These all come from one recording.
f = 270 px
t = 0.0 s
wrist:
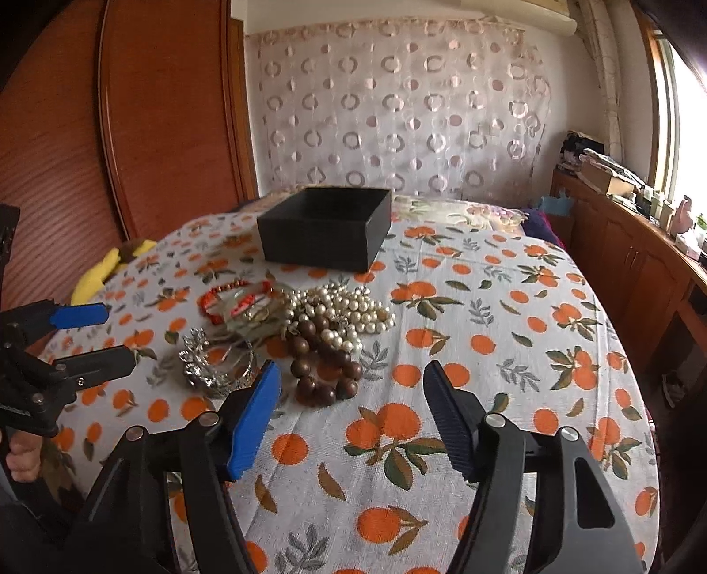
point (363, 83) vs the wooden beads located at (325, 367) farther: point (363, 83)
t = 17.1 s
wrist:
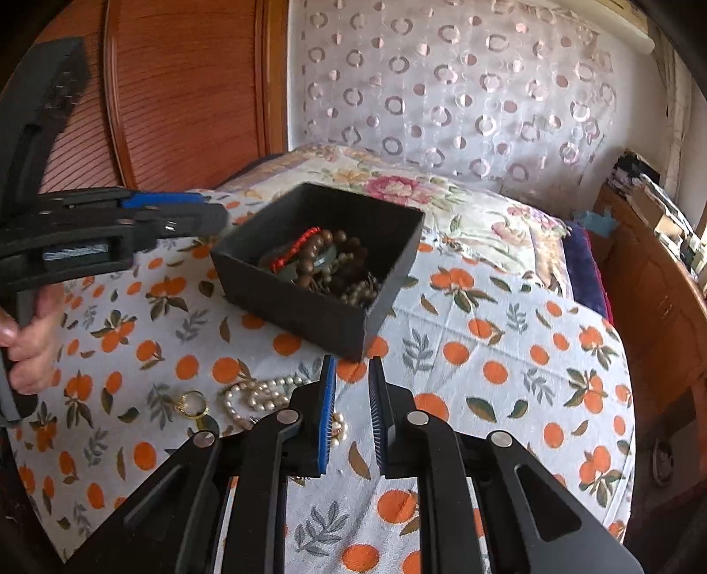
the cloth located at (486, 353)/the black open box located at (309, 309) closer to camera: black open box
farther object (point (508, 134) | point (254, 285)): point (508, 134)
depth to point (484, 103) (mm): 1277
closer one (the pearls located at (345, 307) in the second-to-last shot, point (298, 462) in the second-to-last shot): point (298, 462) in the second-to-last shot
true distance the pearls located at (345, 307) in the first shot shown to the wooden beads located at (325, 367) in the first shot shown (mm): 50
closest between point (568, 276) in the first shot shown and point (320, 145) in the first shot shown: point (568, 276) in the first shot shown
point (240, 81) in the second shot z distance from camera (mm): 799
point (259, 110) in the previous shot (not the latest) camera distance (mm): 1793
